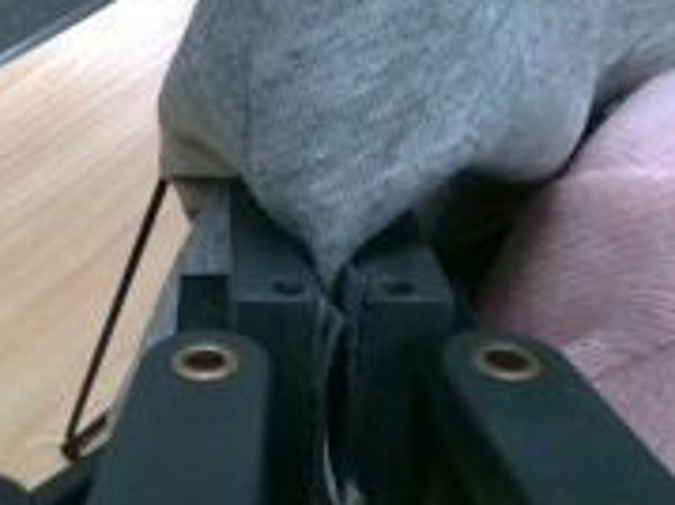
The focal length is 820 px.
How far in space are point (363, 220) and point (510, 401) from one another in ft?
0.103

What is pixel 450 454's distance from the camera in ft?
0.249

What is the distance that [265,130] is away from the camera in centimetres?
9.1

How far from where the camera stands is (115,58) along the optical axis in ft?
1.333

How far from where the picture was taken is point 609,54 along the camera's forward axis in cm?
13.7

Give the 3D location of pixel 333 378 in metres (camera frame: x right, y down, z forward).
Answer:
(-0.001, 0.013, 0.089)

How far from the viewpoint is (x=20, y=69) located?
39.6cm

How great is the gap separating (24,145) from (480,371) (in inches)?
13.35

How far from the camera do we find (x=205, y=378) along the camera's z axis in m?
0.071

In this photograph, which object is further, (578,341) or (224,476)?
(578,341)

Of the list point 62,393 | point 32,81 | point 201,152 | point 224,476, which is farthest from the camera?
point 32,81

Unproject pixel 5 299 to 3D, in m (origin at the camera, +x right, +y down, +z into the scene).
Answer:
(-0.135, 0.020, 0.321)

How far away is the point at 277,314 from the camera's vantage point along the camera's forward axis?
0.267ft

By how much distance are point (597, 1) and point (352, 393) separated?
0.075 metres

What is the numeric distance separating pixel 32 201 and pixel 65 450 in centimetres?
11.9

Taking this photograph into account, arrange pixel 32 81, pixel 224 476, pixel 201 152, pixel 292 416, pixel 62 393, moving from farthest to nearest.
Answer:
pixel 32 81
pixel 62 393
pixel 201 152
pixel 292 416
pixel 224 476

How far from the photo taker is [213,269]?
10.1cm

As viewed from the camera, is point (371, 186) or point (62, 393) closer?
point (371, 186)

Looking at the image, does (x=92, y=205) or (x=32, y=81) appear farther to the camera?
(x=32, y=81)

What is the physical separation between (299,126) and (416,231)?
18 millimetres

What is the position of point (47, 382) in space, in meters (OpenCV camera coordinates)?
(-0.110, 0.049, 0.303)

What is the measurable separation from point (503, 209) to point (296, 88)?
0.055 m

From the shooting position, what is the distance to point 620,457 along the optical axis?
64 mm
